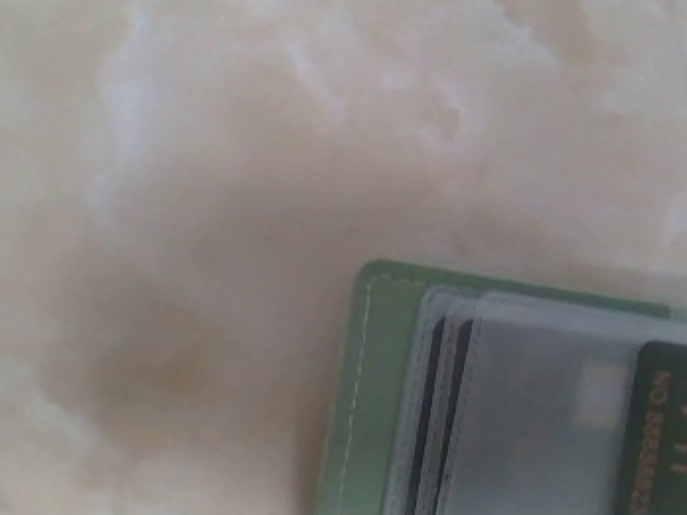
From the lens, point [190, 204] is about 0.145 metres away.
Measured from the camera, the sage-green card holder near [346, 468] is 0.138 metres away.
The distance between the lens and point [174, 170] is 0.145 metres.
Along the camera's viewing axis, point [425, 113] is 0.147 metres out.
